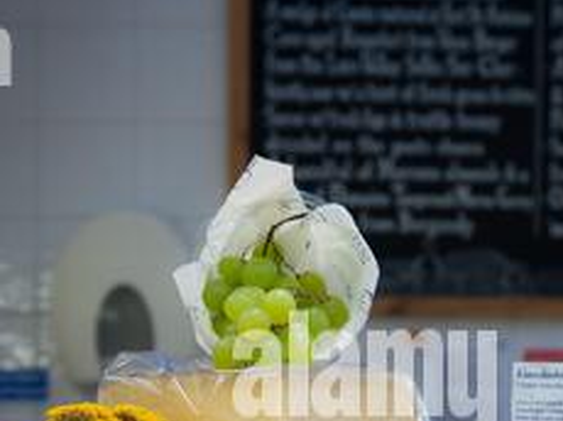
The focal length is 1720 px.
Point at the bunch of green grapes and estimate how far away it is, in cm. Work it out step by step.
Location: (268, 309)
Endpoints: (204, 302), (348, 316)
Span in the image = sqrt((348 - 204)^2 + (316 - 302)^2) = 145 px
Actual span: about 8.2 cm
Depth = focal length * actual span / span in the image = 1720 * 8.2 / 145 = 97.3 cm
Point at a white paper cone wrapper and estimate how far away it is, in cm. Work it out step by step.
Location: (297, 245)
Endpoints: (209, 226), (378, 280)
Span in the image = sqrt((378 - 209)^2 + (280 - 226)^2) = 177 px
Actual span: about 10.2 cm
Depth = focal length * actual span / span in the image = 1720 * 10.2 / 177 = 99.1 cm
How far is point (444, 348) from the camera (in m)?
1.074
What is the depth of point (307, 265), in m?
0.987
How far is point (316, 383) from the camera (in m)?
0.983
